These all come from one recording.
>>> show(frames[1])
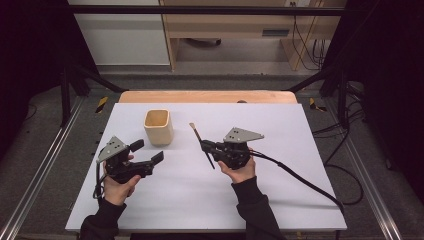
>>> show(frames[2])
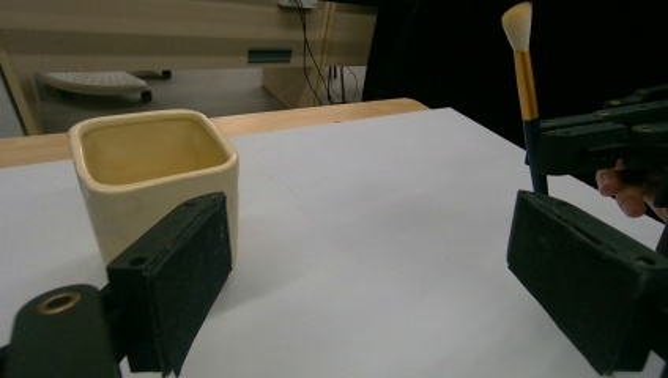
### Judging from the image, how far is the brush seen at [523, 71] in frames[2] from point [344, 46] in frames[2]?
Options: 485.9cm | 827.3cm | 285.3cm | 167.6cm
167.6cm

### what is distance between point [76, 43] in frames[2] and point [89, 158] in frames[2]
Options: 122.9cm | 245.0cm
122.9cm

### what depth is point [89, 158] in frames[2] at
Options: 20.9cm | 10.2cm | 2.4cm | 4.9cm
20.9cm

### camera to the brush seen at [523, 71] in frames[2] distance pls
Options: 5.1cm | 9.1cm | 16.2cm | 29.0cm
16.2cm

